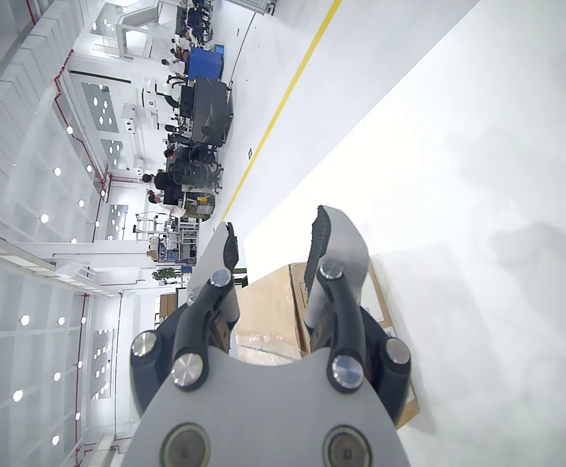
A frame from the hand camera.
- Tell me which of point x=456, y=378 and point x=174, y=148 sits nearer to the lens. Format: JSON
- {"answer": "point x=456, y=378"}
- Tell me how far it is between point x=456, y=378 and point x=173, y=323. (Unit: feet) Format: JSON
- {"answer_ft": 1.1}
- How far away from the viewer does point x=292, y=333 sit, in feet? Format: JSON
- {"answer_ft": 0.9}
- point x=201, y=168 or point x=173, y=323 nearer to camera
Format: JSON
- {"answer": "point x=173, y=323"}
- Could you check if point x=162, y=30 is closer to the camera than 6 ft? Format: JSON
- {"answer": false}
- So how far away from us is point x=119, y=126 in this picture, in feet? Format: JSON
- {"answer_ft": 19.3}
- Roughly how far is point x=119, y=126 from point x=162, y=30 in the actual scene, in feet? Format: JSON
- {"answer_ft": 9.6}
